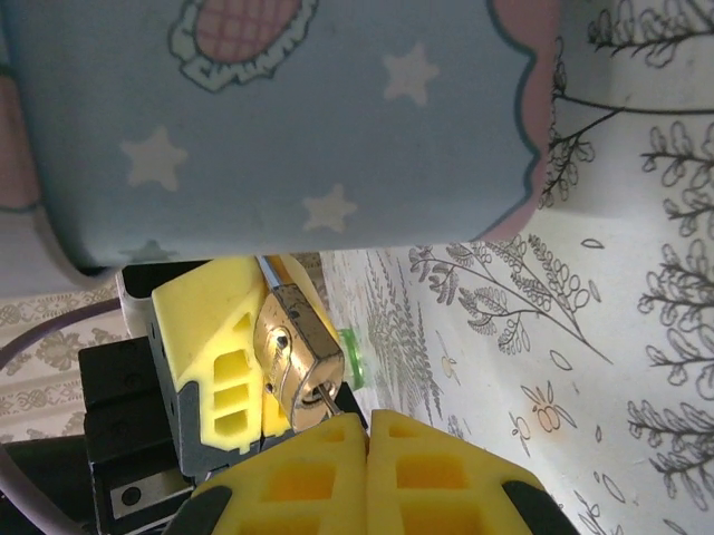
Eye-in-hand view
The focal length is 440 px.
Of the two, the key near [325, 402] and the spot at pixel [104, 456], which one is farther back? the spot at pixel [104, 456]
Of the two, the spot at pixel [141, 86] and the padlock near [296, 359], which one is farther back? the padlock near [296, 359]
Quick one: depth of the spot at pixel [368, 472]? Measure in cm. 7 cm
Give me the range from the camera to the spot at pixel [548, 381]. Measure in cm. 9 cm
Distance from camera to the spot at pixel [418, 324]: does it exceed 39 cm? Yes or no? no
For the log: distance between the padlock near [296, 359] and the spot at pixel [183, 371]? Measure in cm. 4 cm
